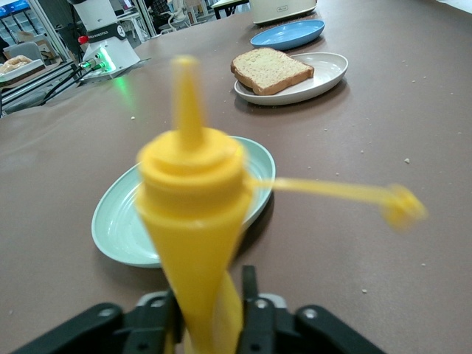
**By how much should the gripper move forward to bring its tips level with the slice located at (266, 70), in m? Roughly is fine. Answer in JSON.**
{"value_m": 0.39}

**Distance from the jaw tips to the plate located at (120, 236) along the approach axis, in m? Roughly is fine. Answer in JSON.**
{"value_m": 0.12}

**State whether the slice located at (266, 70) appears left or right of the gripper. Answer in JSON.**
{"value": "right"}

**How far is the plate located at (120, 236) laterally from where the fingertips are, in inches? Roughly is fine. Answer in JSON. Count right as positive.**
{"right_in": -4}

